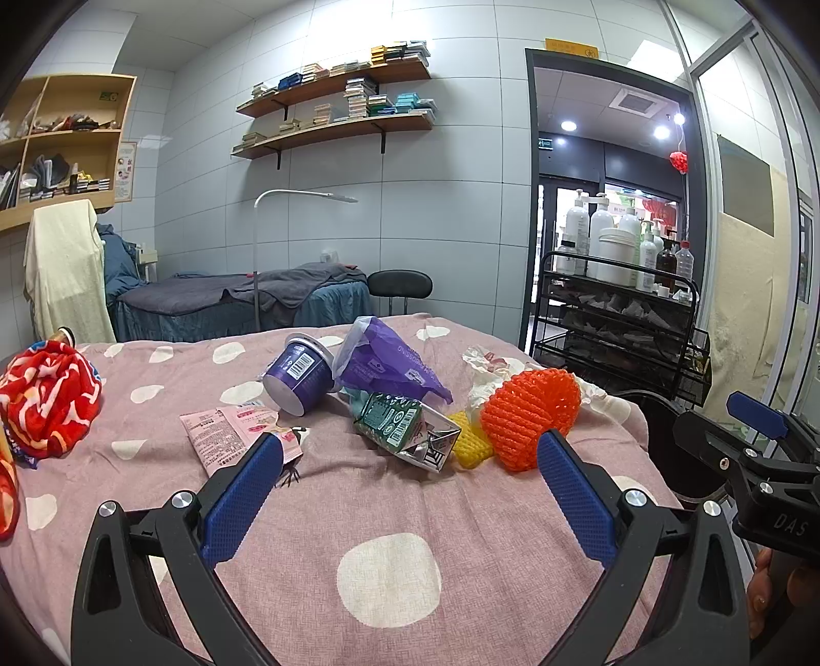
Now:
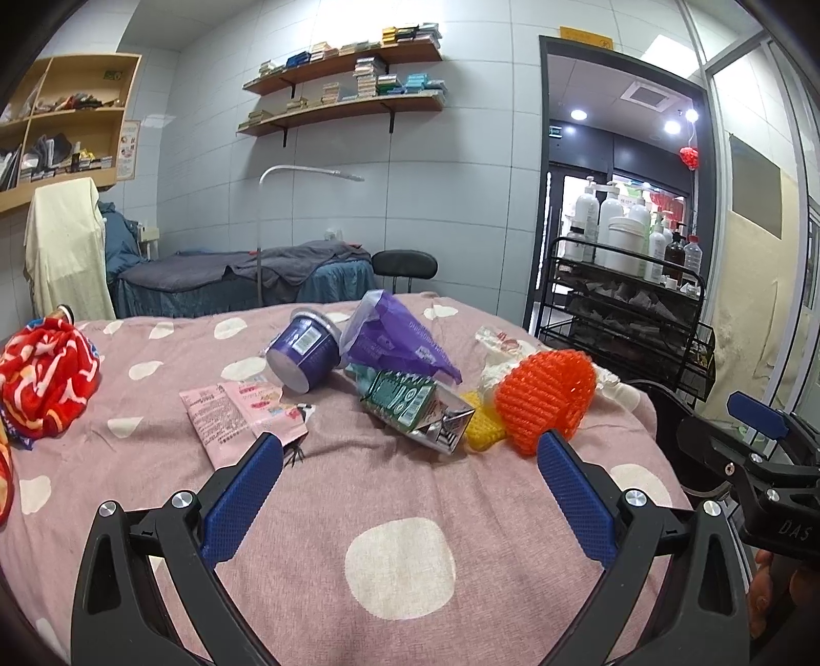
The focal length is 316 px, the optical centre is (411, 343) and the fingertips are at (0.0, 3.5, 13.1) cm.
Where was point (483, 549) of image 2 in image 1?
[467, 562]
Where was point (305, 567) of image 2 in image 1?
[300, 580]
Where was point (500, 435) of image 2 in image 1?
[488, 453]
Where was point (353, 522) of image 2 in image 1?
[345, 538]
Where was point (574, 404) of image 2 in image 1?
[558, 421]
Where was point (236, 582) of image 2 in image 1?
[235, 593]
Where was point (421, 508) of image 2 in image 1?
[408, 525]
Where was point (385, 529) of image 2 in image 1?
[375, 544]
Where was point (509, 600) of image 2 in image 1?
[493, 610]
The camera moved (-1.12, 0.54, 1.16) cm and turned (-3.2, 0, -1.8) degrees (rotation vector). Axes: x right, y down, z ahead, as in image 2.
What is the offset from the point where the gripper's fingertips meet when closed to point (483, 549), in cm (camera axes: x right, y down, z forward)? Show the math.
In image 1: (467, 562)
Lens distortion: too large to triangulate
Depth ≈ 15.1 cm
Right of the camera ≈ 4.2 cm
Down from the camera ≈ 12.0 cm
From the fingertips = (right, down, depth) − fingertips = (4.2, 12.0, 15.1) − (0.0, 3.5, 13.1) = (4.2, 8.5, 2.0) cm
Would closing now pinch that exact spot? no
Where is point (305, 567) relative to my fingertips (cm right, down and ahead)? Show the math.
In image 1: (300, 580)
Lens distortion: too large to triangulate
Depth ≈ 14.1 cm
Right of the camera ≈ -6.1 cm
Down from the camera ≈ 13.0 cm
From the fingertips = (right, down, depth) − fingertips = (-6.1, 13.0, 14.1) − (0.0, 3.5, 13.1) = (-6.1, 9.5, 1.0) cm
Would closing now pinch that exact spot? no
